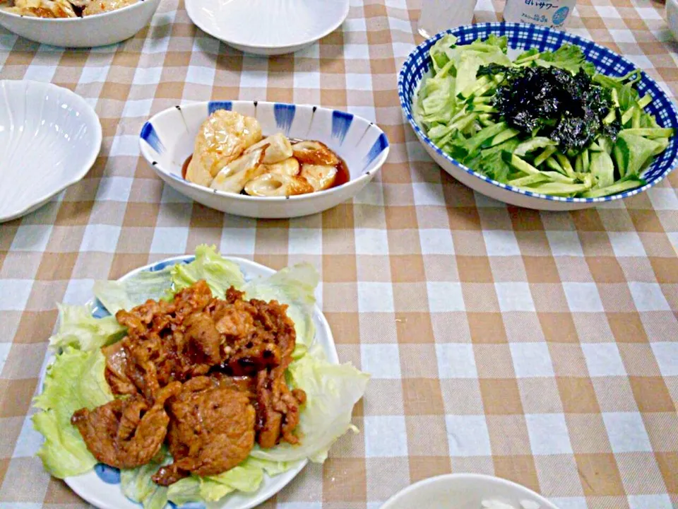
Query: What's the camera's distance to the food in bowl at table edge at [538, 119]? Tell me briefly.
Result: Depth: 650 millimetres.
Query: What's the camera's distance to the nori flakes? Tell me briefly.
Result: Depth: 649 millimetres.
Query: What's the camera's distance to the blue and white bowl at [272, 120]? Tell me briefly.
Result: Depth: 691 millimetres.
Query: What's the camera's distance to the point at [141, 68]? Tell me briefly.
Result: Depth: 788 millimetres.
